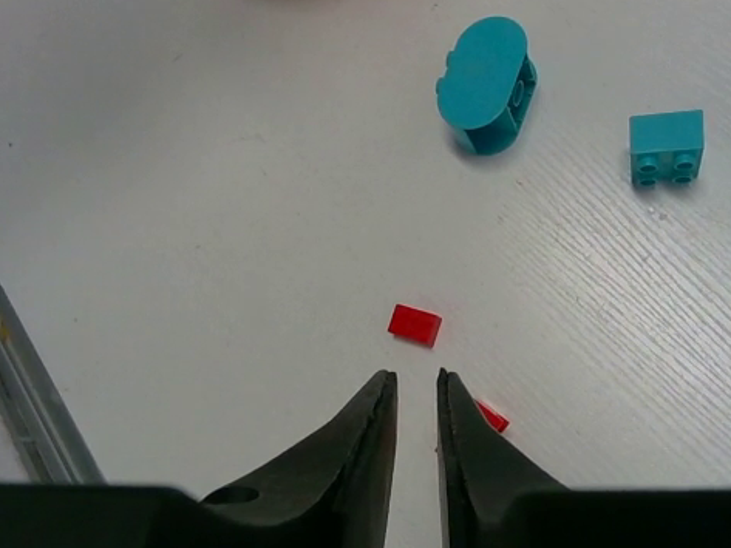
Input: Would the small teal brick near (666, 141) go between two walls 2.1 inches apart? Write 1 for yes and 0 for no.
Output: 1
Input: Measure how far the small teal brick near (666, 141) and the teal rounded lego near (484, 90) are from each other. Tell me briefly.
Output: Estimated: 3.7 inches.
